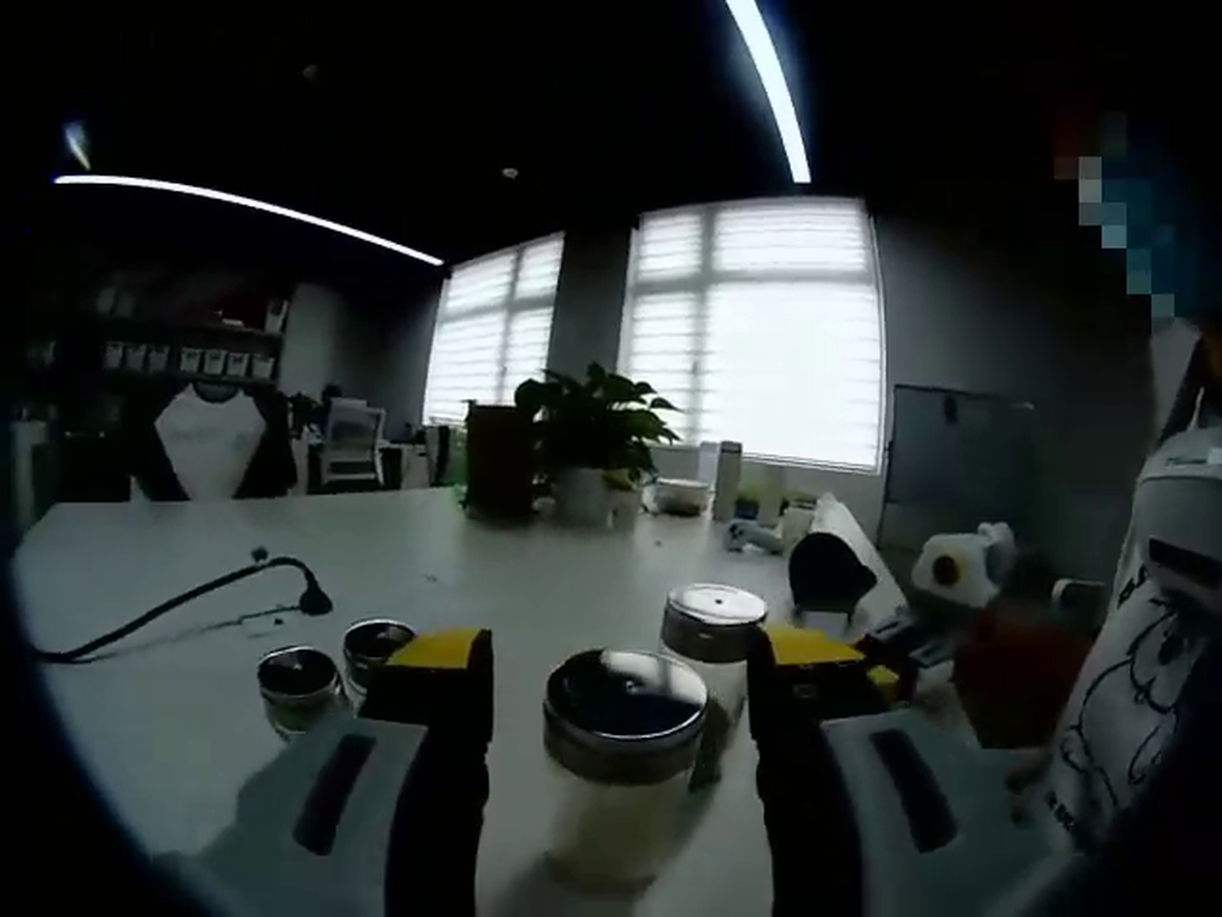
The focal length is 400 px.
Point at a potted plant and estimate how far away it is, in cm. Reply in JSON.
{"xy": [596, 425], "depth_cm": 89.0}
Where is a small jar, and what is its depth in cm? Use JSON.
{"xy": [621, 711], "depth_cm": 10.8}
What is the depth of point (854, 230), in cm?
198.6
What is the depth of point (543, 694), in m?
0.271
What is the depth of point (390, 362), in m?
4.244
